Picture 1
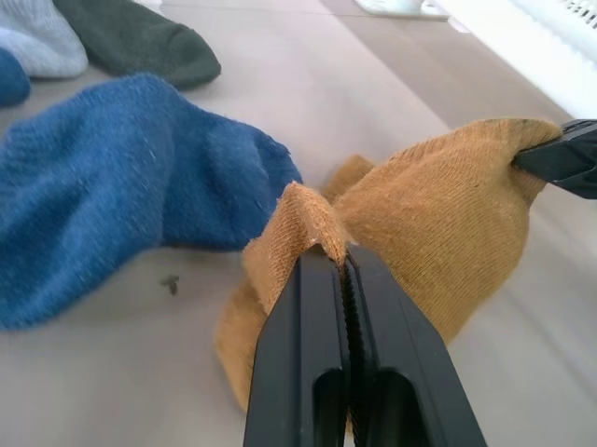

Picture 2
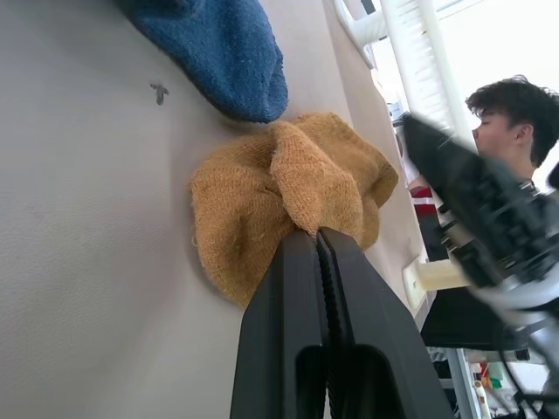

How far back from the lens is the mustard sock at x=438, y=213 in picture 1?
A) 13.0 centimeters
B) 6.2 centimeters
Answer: A) 13.0 centimeters
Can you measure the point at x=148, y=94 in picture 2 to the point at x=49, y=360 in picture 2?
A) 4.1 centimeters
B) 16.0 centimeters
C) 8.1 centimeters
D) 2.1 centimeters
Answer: C) 8.1 centimeters
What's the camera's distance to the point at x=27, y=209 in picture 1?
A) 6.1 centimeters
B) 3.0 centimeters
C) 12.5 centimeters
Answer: C) 12.5 centimeters
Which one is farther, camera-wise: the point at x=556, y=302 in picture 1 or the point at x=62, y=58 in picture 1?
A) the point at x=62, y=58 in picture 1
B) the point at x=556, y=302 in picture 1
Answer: B) the point at x=556, y=302 in picture 1
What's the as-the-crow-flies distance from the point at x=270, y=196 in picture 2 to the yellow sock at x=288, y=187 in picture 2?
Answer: 1.2 centimeters
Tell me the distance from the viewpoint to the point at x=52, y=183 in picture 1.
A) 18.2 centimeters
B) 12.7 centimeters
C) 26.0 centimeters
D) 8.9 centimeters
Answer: B) 12.7 centimeters
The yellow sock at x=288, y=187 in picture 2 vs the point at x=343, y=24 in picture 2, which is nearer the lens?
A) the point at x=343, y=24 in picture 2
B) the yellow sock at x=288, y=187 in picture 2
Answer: B) the yellow sock at x=288, y=187 in picture 2
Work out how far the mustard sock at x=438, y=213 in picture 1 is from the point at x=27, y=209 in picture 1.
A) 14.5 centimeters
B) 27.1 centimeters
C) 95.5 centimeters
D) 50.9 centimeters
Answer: A) 14.5 centimeters
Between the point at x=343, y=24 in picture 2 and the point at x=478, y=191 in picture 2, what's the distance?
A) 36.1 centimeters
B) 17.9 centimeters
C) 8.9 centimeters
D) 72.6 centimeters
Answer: A) 36.1 centimeters
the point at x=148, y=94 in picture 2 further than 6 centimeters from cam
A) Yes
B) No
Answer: A) Yes
